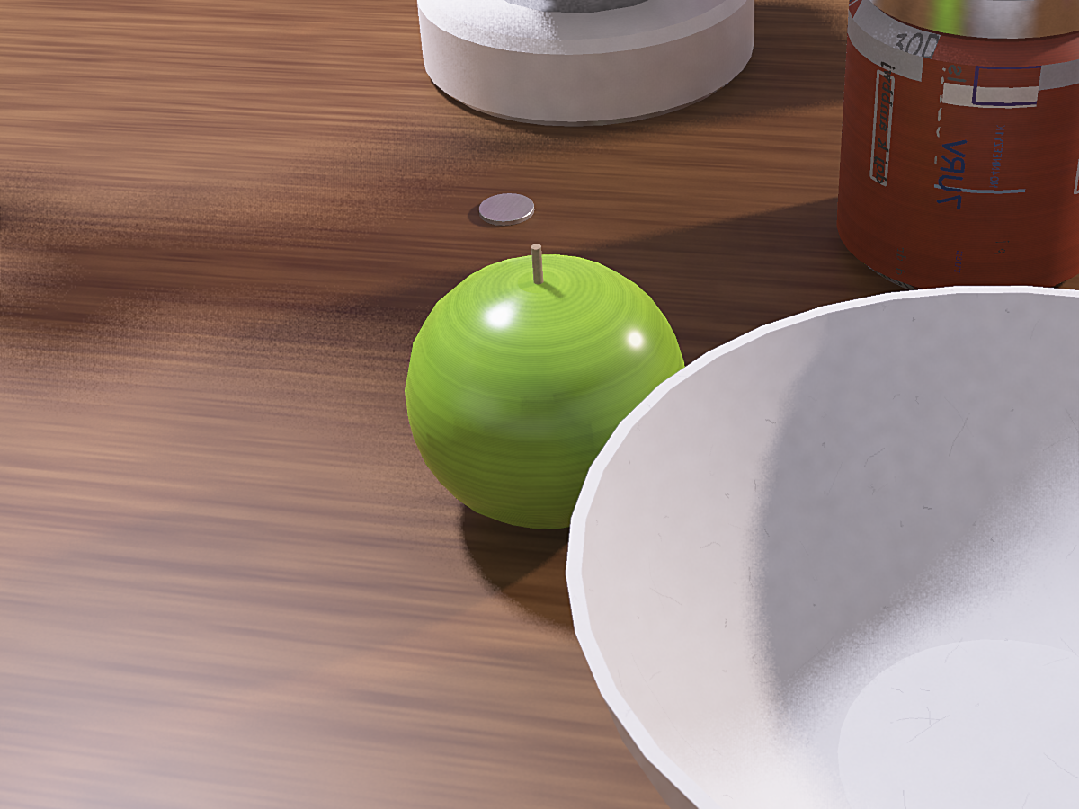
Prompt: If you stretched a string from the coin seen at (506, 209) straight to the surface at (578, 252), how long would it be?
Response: 3.6 centimetres

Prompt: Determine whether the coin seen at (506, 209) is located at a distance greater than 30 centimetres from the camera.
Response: yes

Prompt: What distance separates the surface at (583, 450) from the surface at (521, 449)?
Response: 1.5 centimetres

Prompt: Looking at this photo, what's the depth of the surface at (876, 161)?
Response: 50.5 centimetres

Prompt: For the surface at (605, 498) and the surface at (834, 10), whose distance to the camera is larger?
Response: the surface at (834, 10)

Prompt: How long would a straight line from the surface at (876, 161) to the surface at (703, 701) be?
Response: 21.0 centimetres

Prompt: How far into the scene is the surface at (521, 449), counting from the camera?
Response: 40.3 centimetres

